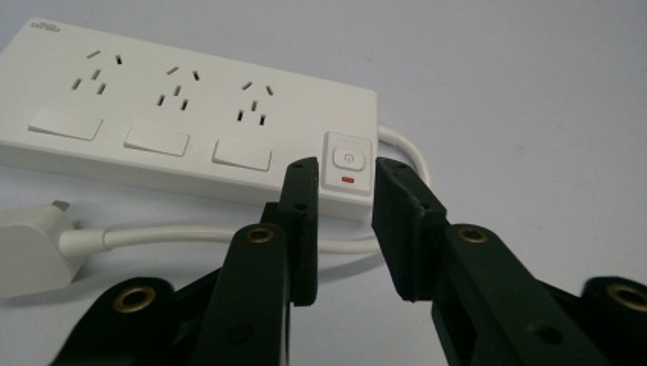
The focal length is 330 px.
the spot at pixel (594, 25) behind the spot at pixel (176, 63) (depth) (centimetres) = 18.8
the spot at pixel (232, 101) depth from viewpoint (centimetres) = 19.3
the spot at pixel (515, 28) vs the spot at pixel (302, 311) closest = spot at pixel (302, 311)
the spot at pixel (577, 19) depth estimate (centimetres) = 38.4
